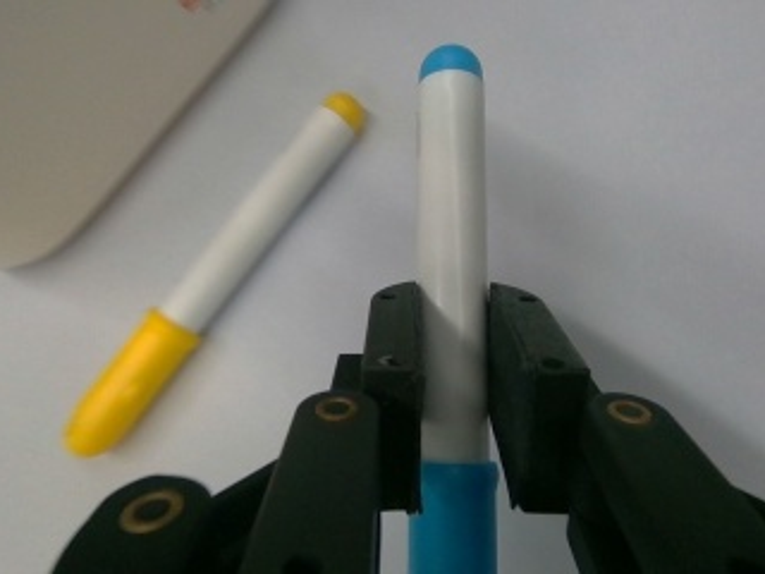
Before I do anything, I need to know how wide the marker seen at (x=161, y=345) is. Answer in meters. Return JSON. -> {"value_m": 0.014}
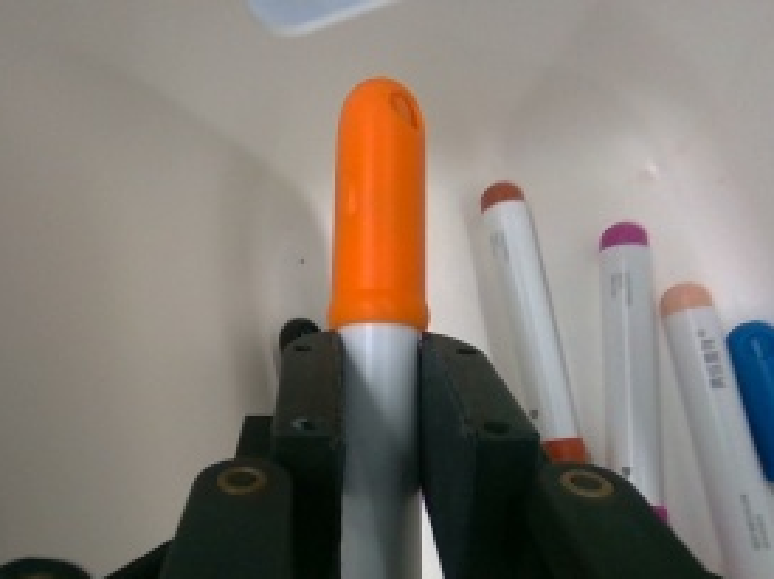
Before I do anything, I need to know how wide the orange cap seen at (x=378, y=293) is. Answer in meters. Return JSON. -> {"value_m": 0.016}
